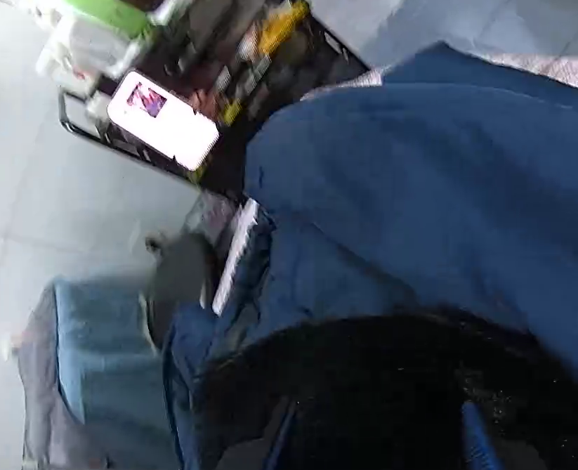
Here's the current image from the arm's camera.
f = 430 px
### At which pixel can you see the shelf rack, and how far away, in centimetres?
column 184, row 15, 55.1 cm

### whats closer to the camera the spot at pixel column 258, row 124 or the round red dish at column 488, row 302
not found

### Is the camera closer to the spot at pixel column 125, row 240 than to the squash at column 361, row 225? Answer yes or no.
not in frame

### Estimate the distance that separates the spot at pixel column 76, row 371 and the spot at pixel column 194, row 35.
70.0 cm

